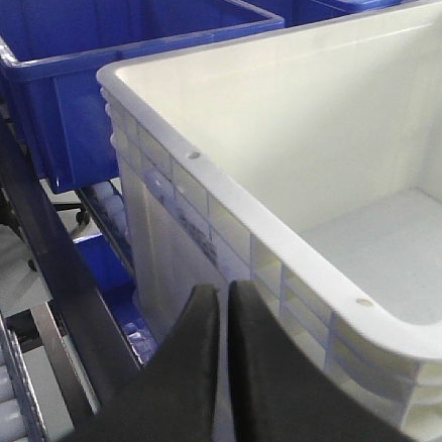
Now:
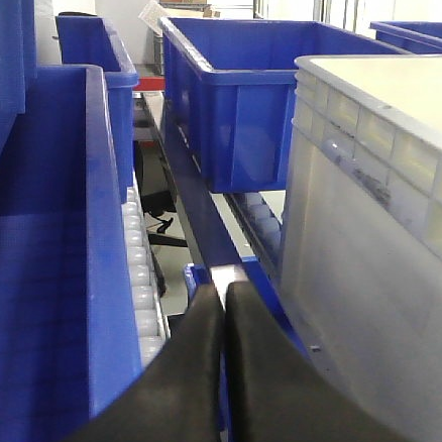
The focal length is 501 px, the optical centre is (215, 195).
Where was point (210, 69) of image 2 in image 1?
[14, 61]
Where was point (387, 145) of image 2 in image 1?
[202, 200]
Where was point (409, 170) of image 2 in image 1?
[227, 234]
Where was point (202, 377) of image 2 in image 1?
on the gripper
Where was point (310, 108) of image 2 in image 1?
[123, 132]
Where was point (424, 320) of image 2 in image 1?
hidden
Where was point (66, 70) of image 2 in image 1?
out of view
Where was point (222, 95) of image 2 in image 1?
[36, 90]
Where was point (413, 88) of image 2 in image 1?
[233, 77]
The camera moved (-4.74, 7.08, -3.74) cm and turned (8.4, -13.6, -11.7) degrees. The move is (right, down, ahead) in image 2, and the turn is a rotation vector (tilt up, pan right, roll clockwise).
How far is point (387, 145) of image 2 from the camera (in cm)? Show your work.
In image 1: (202, 200)
Lens distortion: small
Without the rotation = (202, 200) rotated by (-8.4, 13.6, 11.7) degrees = (314, 284)
Disparity in y = 284 − 145 = 139 px
Pixels from centre = 284 − 195 = 89 px
Depth = (focal length × move down − pixels from centre × move ahead) ÷ disparity = (501 × 7.08 − 89 × (-3.74)) ÷ 139 = (3547.08 − (-332.86)) ÷ 139 = 3879.94 ÷ 139 = 27.9 cm
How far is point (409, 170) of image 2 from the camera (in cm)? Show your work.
In image 1: (227, 234)
Lens distortion: small
Without the rotation = (227, 234) rotated by (-8.4, 13.6, 11.7) degrees = (333, 326)
Disparity in y = 326 − 170 = 156 px
Pixels from centre = 326 − 195 = 131 px
Depth = (focal length × move down − pixels from centre × move ahead) ÷ disparity = (501 × 7.08 − 131 × (-3.74)) ÷ 156 = (3547.08 − (-489.94)) ÷ 156 = 4037.02 ÷ 156 = 25.9 cm
